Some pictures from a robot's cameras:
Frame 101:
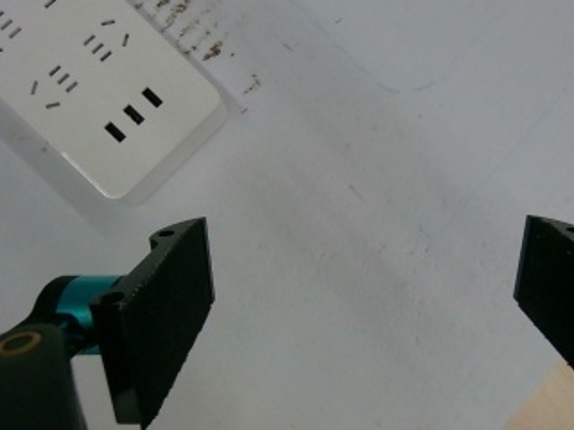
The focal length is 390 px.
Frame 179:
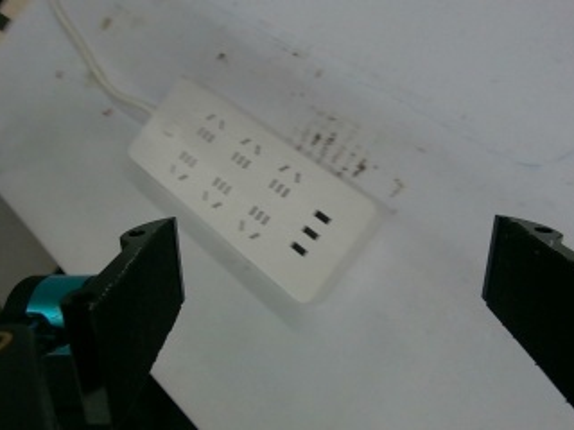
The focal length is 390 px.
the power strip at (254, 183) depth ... 30.0 centimetres
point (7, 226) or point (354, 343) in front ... Point (354, 343)
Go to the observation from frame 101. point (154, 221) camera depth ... 25.0 centimetres
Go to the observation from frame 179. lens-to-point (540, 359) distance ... 8.3 centimetres
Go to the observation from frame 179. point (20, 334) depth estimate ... 6.1 centimetres
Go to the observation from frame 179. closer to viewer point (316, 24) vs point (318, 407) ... Point (318, 407)
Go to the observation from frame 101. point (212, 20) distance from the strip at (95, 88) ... 8.6 centimetres
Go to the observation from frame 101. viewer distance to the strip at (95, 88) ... 22.5 centimetres
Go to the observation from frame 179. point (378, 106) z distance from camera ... 31.1 centimetres
